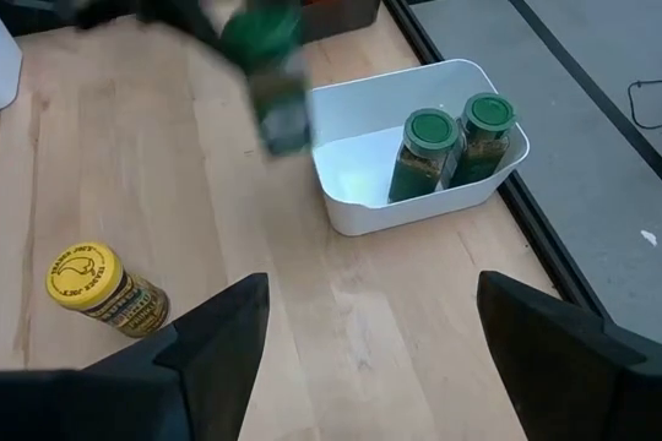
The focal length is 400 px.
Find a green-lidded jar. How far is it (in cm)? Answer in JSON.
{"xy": [432, 130], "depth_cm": 33.2}
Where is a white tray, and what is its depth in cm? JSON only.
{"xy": [363, 108], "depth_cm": 43.2}
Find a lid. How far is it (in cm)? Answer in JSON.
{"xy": [85, 271], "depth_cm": 27.8}
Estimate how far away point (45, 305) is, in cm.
37.9
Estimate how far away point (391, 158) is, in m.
0.450
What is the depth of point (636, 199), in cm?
138.9
